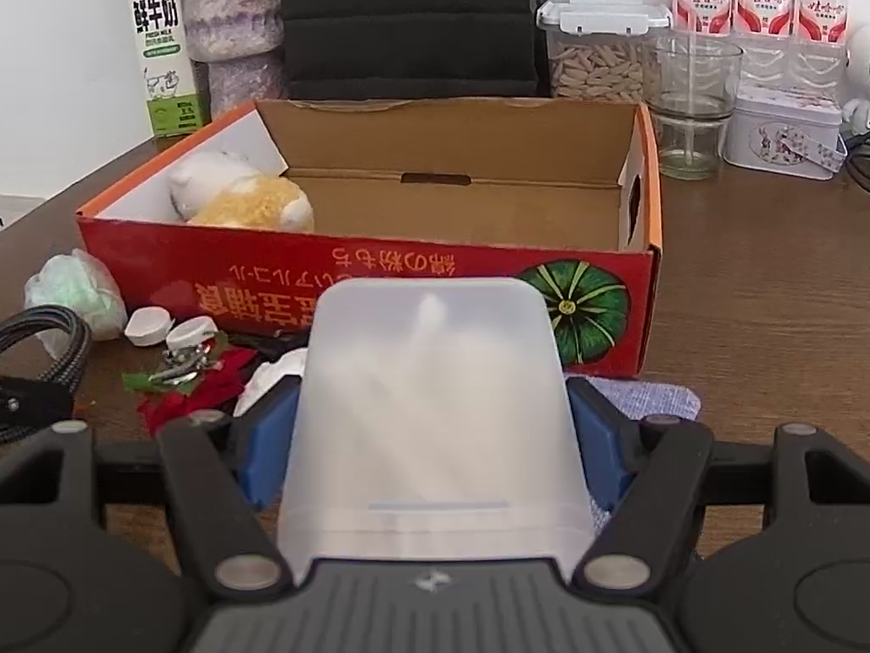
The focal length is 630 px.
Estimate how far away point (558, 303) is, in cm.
27.4
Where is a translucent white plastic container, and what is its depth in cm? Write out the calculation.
Position in the image: (435, 407)
Edge pixels: (293, 431), (574, 425)
Size in the image = √((574 − 293)² + (431 − 425)²) = 281 px
Actual size ≈ 5.0 cm
Distance = focal length × actual size ÷ size in the image = 630 × 5.0 ÷ 281 = 11.2 cm
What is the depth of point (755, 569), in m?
0.052
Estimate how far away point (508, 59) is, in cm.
55.2
